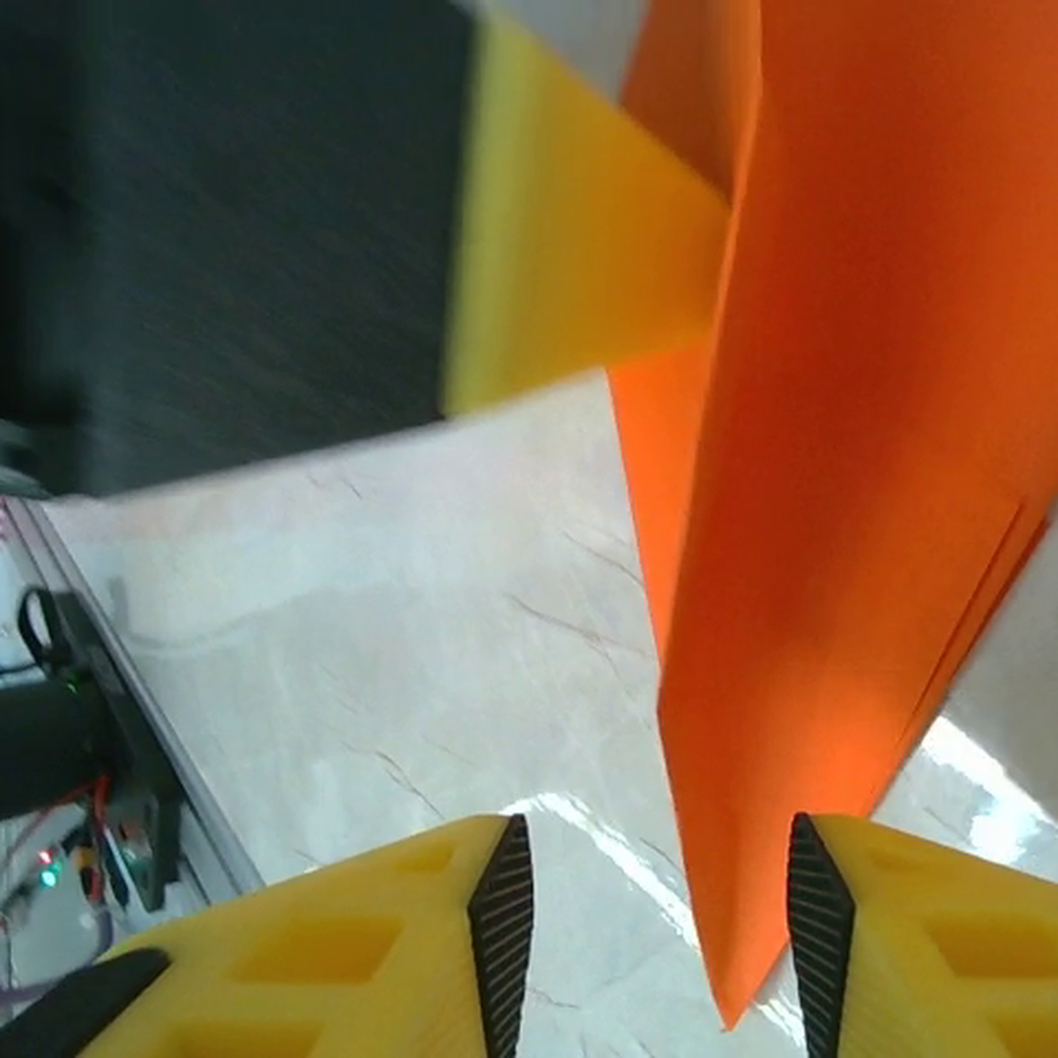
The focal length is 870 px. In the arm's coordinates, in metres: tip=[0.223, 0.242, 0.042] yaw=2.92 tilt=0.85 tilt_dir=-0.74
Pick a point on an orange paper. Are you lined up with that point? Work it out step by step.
Orange paper: pixel (981, 188)
Spot straight below the gripper: (845, 771)
Error right in the image ≈ 0.018 m
Error up in the image ≈ 0.074 m
Image right, in the arm's axes = (cos(yaw), sin(yaw)) = (cos(2.92), sin(2.92)) = (-0.976, 0.220)
Image up, in the arm's axes = (-sin(yaw), cos(yaw)) = (-0.220, -0.976)
Move = error right * image right + error up * image up = 0.018 * (-0.976, 0.220) + 0.074 * (-0.220, -0.976) = (-0.034, -0.068) m
Target = tip + move = (0.223, 0.242) + (-0.034, -0.068) = (0.189, 0.174) m
Length of the move = sqrt((-0.034)^2 + (-0.068)^2) = 0.076 m
Lined up (within 0.02 m)? 0.076 >= 0.02, so no
